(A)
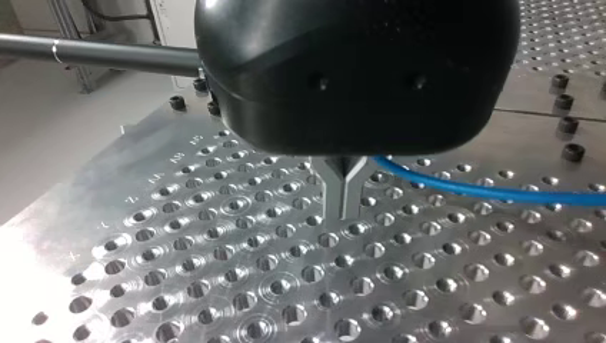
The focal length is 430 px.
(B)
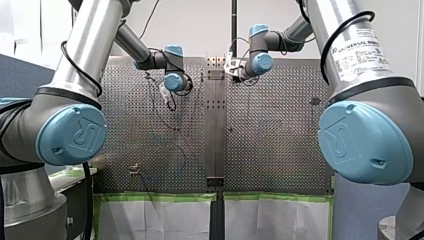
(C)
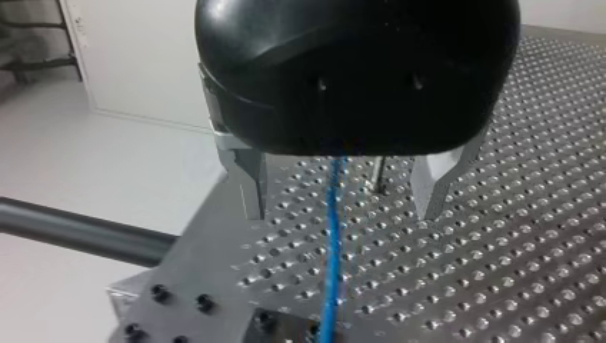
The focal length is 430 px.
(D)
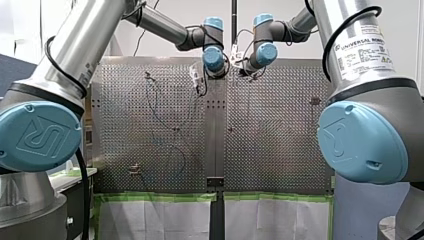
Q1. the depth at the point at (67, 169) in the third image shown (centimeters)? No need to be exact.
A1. about 148 centimeters

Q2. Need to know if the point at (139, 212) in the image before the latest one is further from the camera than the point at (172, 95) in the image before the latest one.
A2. no

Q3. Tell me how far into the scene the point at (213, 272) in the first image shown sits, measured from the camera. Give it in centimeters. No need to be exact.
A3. about 18 centimeters

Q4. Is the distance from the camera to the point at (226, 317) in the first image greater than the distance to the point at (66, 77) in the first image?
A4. no

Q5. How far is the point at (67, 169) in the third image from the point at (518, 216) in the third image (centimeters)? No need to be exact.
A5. about 150 centimeters

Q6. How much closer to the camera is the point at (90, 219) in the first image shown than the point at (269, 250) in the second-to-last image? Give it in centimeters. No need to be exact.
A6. 11 centimeters

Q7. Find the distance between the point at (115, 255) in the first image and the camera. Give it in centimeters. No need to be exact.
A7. about 19 centimeters

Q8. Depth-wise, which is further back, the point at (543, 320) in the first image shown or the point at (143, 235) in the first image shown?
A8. the point at (143, 235) in the first image shown

